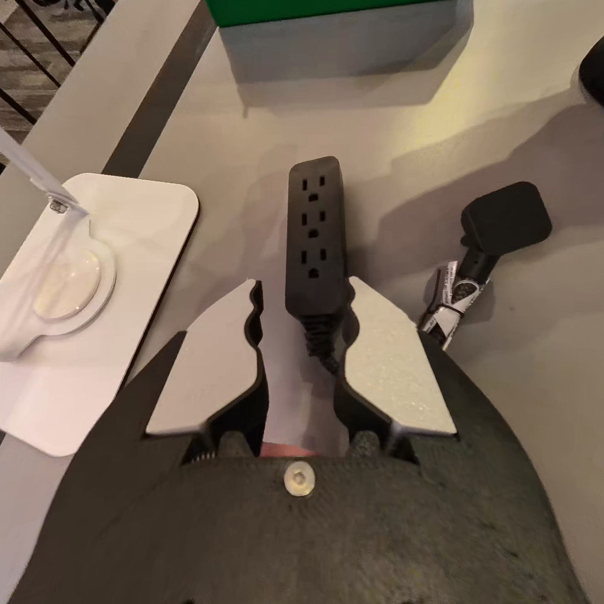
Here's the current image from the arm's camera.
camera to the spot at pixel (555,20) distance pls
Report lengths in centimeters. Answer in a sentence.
From where the picture was taken, the spot at pixel (555,20) is about 22.0 centimeters away.
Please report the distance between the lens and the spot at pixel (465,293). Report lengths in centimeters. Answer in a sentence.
Looking through the camera, the spot at pixel (465,293) is about 14.2 centimeters away.
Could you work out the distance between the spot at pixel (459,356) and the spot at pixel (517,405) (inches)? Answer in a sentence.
The distance separating the spot at pixel (459,356) and the spot at pixel (517,405) is roughly 1.5 inches.
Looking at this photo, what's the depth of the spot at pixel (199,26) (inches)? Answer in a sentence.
Seen from the camera, the spot at pixel (199,26) lies at a depth of 12.2 inches.
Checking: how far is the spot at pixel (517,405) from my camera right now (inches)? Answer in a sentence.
The camera is separated from the spot at pixel (517,405) by 5.6 inches.
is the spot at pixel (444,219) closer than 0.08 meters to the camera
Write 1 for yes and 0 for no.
0
